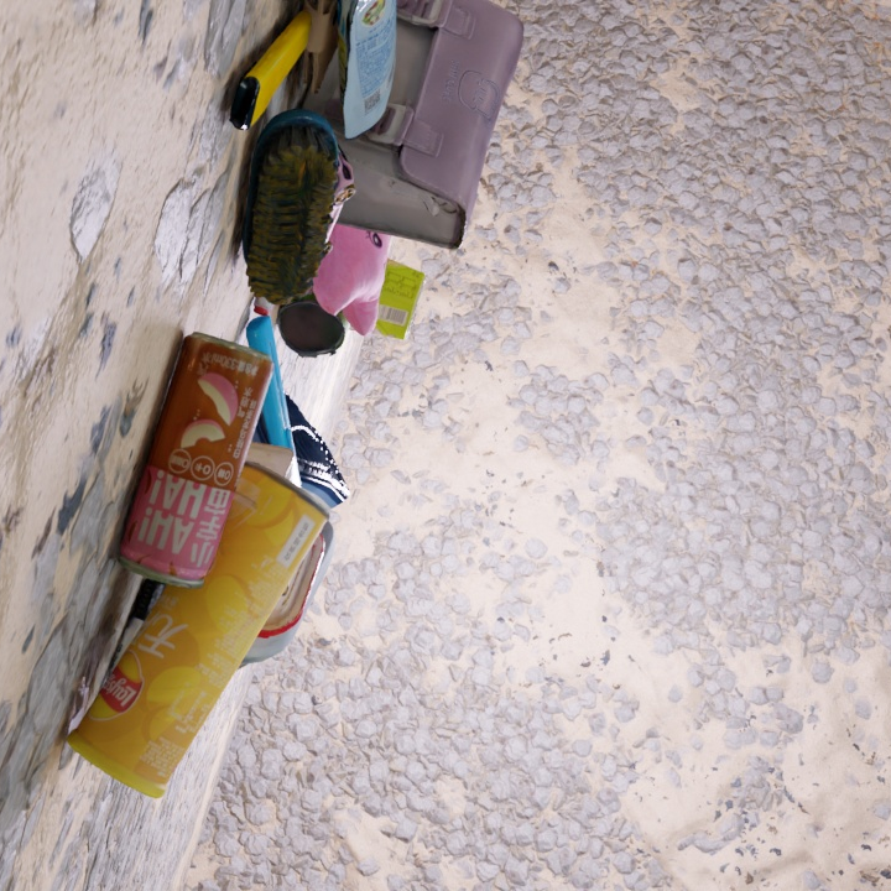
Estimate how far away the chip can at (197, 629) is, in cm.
73.2
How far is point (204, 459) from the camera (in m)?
0.657
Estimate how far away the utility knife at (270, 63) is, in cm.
65.0
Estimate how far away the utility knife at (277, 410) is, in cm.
92.8
